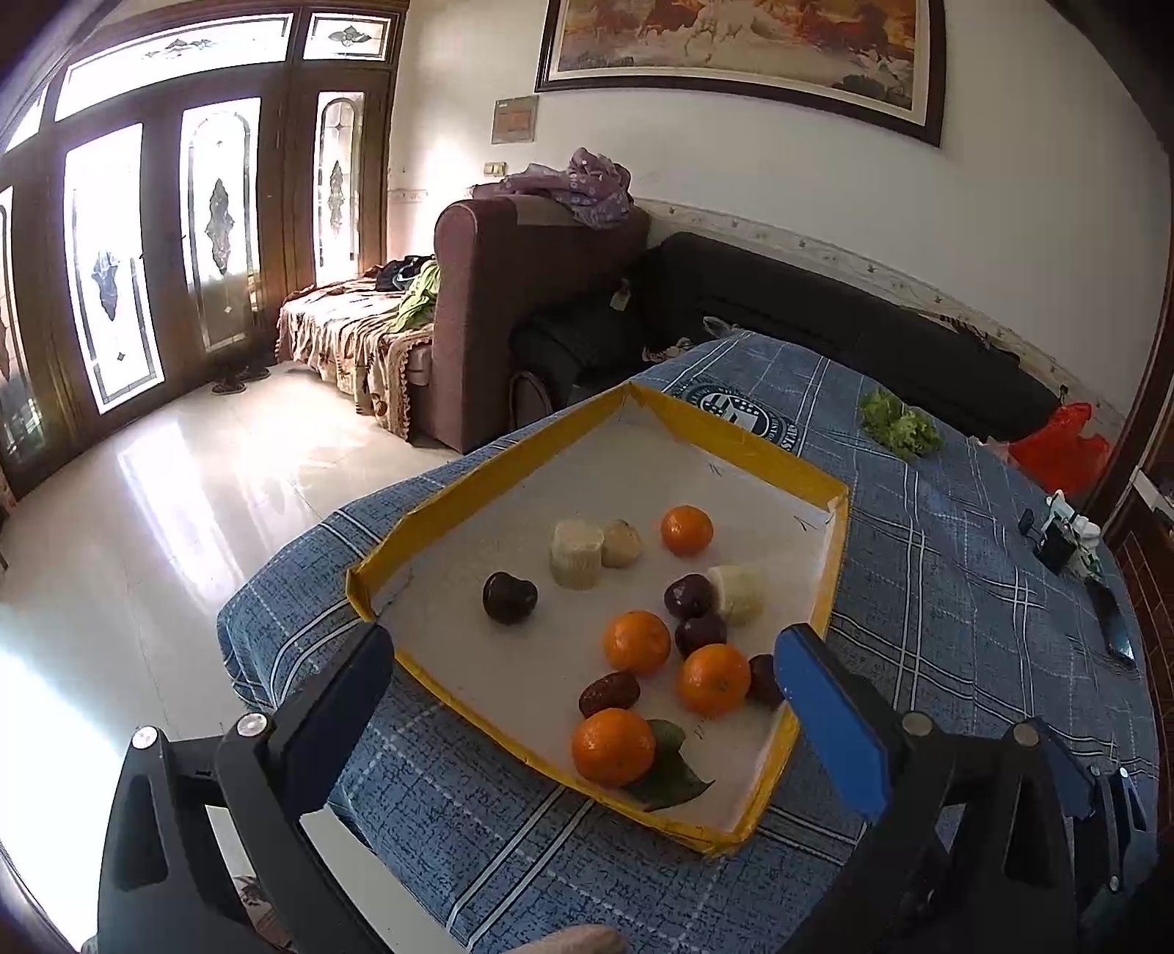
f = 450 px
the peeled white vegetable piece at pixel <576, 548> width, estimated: 3.1 cm
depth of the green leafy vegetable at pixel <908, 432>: 50.8 cm
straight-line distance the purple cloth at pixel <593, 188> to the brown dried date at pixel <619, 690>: 149.9 cm
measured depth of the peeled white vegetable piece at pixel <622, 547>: 28.4 cm
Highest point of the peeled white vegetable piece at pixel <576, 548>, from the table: 2.5 cm
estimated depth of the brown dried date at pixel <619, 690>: 20.4 cm
